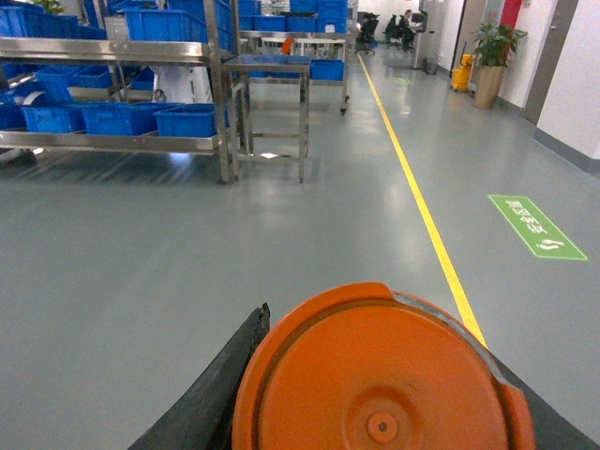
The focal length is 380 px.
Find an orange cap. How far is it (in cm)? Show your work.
Location: (375, 376)
Edge pixels: (247, 366), (497, 366)
Apparent size = 497 − 247 = 250 px
True size ≈ 4.4 cm
Distance = focal length × true size ÷ apparent size = 380 × 4.4 ÷ 250 = 6.7 cm
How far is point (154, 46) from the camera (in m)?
2.090
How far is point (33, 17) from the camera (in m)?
2.139
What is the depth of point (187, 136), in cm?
239.8
